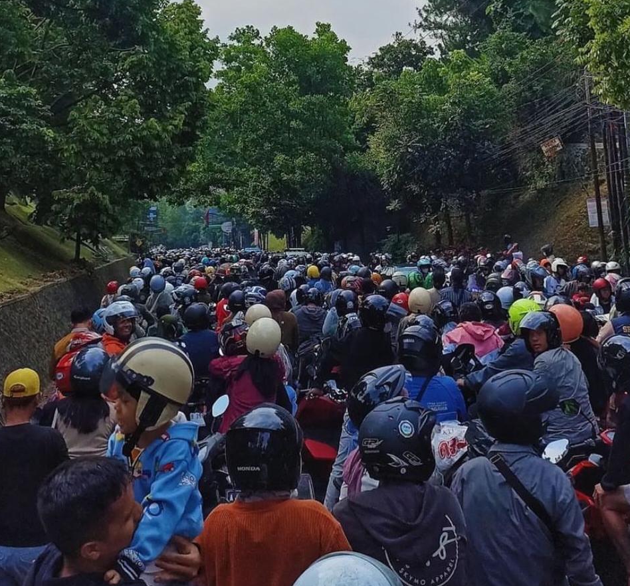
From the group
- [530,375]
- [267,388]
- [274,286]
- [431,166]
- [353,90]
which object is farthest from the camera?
[353,90]

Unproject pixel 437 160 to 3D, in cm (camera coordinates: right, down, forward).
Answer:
(485, -526, 3249)

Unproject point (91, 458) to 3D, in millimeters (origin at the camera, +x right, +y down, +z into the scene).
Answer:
(-658, 487, 2410)

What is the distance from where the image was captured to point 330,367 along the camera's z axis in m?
7.66

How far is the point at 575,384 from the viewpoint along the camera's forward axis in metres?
5.55

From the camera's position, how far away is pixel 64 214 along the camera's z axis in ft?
61.7

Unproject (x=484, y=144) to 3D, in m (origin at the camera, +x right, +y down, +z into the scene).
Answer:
(6.77, -5.93, 32.70)

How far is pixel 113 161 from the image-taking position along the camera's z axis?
18838 mm

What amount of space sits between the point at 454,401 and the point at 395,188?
3020 cm

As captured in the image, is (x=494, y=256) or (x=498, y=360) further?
(x=494, y=256)

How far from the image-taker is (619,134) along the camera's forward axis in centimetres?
2308

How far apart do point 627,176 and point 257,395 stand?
20386 mm

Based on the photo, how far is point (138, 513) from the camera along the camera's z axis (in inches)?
98.5

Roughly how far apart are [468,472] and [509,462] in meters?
0.17

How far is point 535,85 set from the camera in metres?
32.7

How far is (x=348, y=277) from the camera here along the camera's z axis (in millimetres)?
12783

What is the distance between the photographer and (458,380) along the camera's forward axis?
672 cm

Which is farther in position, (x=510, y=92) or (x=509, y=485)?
(x=510, y=92)

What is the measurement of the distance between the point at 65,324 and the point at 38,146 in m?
3.96

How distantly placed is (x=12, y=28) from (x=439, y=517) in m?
18.9

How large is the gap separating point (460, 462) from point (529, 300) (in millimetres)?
3688

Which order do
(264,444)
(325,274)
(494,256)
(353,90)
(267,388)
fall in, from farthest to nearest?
1. (353,90)
2. (494,256)
3. (325,274)
4. (267,388)
5. (264,444)

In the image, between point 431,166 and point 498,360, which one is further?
point 431,166
